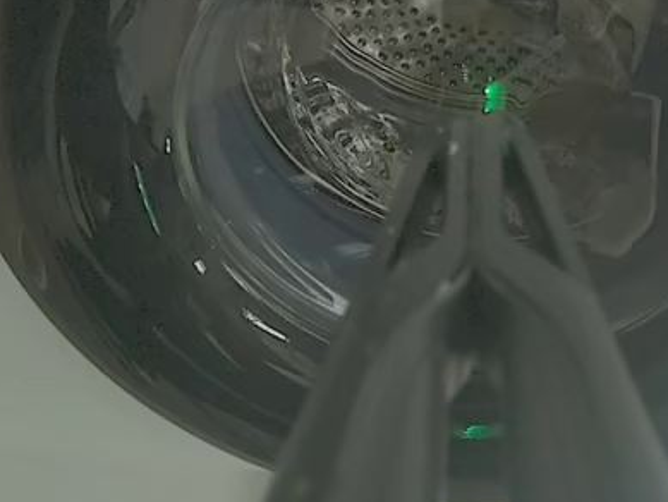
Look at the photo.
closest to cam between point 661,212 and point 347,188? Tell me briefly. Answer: It looks like point 661,212 is nearer.
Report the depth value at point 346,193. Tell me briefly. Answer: It's 54.3 centimetres away.
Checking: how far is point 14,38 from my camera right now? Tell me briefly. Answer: Point 14,38 sits about 42.4 centimetres away.
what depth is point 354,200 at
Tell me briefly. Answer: About 54.5 centimetres.
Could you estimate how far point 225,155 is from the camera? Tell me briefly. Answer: Roughly 50.1 centimetres from the viewpoint.
